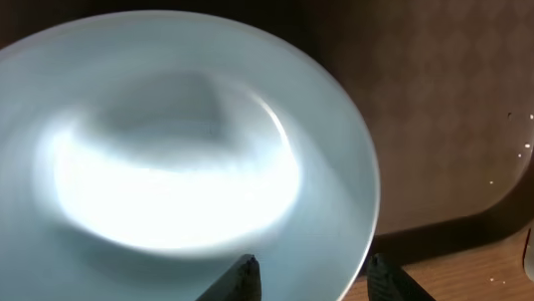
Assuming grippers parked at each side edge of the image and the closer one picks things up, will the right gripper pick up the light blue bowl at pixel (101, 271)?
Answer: No
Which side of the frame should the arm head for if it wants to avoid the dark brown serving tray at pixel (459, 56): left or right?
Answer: Left
